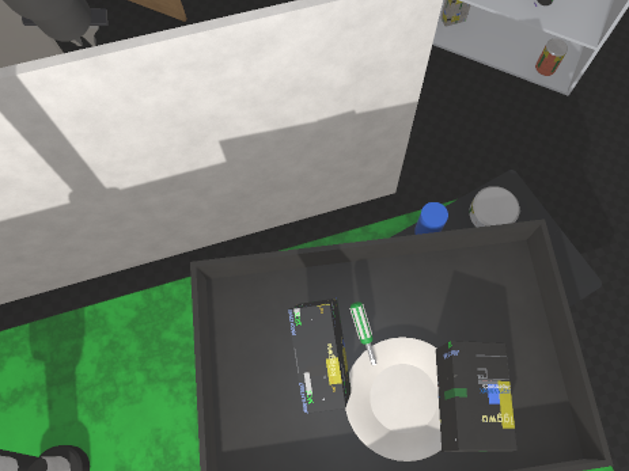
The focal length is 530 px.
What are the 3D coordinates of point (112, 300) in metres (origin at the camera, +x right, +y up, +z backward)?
(-0.348, -0.115, -0.935)

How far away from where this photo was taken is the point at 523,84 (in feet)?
6.159

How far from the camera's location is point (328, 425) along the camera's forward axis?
33.03 inches

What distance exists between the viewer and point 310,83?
3.637 feet

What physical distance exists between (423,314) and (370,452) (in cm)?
24.6

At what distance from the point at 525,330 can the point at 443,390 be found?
0.646 ft

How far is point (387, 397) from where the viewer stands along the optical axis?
84.8cm

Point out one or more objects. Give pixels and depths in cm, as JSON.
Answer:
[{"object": "screwdriver", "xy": [363, 327], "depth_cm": 84.6}, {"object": "box", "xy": [319, 356], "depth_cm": 75.7}, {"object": "plate", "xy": [397, 399], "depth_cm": 84.6}, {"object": "can", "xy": [493, 206], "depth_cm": 93.8}]

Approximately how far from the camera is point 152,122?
3.556 feet

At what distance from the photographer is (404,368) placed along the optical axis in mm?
864

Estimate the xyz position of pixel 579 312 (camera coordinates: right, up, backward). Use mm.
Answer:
(814, -238, -1562)

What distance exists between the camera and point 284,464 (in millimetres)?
819

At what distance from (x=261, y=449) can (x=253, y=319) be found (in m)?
0.213

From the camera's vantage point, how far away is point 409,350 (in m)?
0.867
